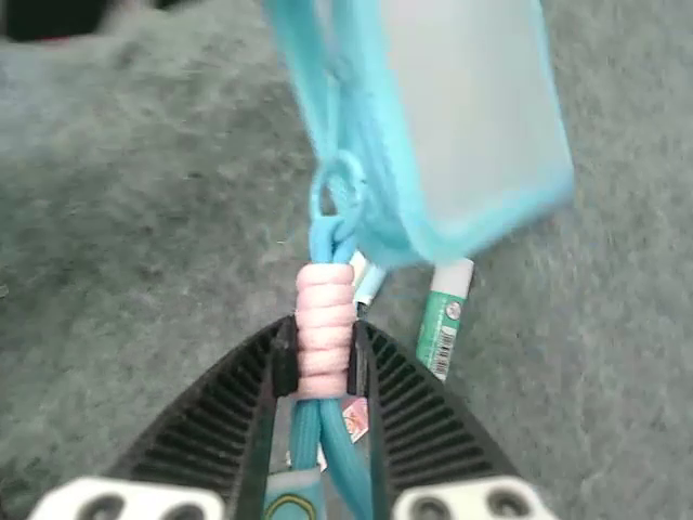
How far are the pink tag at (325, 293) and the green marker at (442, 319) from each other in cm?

15.6 centimetres

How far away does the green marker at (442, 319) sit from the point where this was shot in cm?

27.8 centimetres

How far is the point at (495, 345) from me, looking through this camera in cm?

28.8 centimetres

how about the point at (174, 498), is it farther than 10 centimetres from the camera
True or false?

false

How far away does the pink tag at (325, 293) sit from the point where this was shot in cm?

13.5 centimetres

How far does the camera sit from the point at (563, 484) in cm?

28.6 centimetres

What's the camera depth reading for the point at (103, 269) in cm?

25.5 centimetres

